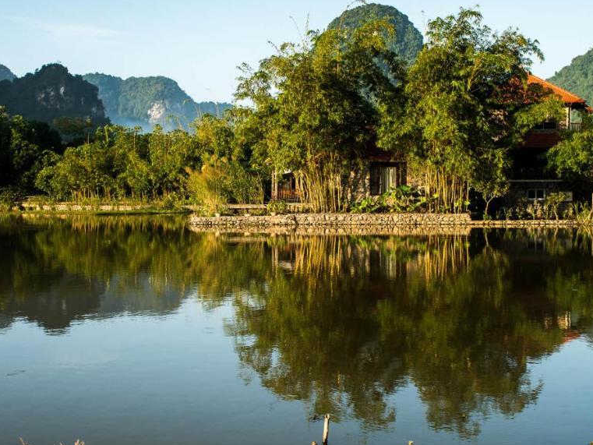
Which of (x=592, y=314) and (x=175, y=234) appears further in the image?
(x=175, y=234)

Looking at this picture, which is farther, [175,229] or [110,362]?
[175,229]

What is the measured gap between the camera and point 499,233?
2619cm

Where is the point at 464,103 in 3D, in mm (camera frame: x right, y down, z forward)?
(6660, -4748, 28007)

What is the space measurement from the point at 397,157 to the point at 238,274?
16.7 metres

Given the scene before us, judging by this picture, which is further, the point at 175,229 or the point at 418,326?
the point at 175,229

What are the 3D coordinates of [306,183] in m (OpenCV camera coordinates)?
(0.46, -1.79, 32.18)

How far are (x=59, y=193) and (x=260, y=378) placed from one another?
129 ft

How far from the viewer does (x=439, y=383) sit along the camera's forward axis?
810 centimetres

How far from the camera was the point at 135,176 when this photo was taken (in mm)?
42706

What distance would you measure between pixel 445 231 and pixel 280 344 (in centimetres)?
1833

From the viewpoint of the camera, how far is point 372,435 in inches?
260

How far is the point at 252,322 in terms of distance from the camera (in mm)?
11381

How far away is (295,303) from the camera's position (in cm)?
1270

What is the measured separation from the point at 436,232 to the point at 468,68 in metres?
6.78

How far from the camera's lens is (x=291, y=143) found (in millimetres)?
28879

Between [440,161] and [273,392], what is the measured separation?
2228 centimetres

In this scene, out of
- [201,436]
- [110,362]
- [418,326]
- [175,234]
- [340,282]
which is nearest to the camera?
[201,436]

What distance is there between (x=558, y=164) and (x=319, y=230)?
10.5 m

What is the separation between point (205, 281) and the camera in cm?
1554

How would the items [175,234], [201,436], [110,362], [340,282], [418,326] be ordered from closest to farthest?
[201,436], [110,362], [418,326], [340,282], [175,234]

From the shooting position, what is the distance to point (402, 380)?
821cm

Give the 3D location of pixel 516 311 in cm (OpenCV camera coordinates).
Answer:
(375, 151, 1208)
